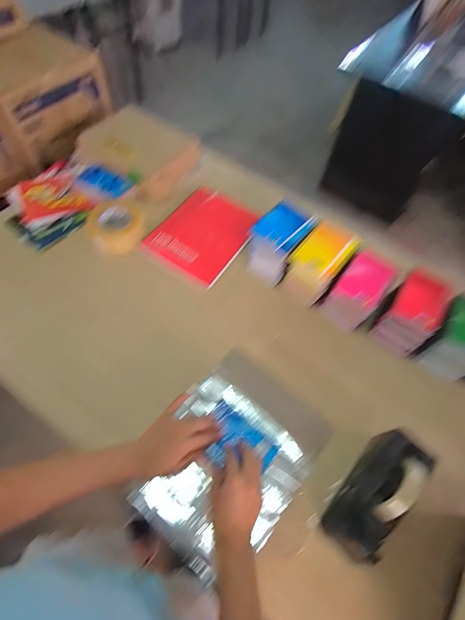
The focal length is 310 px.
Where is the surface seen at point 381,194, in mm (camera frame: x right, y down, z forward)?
(1097, -851, 2294)

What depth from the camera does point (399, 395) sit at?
0.741 meters

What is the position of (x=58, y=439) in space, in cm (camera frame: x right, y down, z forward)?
(-40.4, 29.9, 72.3)

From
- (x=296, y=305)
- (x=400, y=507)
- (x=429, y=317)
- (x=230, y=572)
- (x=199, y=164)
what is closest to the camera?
(x=230, y=572)

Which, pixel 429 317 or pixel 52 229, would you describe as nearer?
pixel 429 317

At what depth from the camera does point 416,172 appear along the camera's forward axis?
2.111 meters

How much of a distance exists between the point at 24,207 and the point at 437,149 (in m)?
2.331

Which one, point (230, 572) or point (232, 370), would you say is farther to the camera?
point (232, 370)

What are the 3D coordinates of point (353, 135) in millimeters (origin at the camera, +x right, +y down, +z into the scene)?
(830, -1196, 2146)

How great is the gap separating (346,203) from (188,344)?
84.19 inches

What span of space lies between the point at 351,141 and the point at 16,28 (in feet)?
6.387

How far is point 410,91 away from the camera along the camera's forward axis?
6.245ft

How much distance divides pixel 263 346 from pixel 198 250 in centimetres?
30.2

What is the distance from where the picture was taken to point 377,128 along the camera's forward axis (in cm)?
207.5

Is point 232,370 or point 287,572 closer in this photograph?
point 287,572

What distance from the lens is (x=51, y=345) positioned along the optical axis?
26.08 inches

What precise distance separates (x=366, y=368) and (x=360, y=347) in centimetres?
5.3

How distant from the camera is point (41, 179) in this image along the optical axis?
2.999 ft

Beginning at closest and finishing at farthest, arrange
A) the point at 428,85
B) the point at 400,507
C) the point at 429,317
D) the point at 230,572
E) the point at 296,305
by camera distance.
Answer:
the point at 230,572
the point at 400,507
the point at 429,317
the point at 296,305
the point at 428,85

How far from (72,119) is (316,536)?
1.281 metres

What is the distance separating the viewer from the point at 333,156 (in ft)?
7.416

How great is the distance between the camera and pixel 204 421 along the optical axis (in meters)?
0.504

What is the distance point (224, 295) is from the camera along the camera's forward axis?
756 millimetres
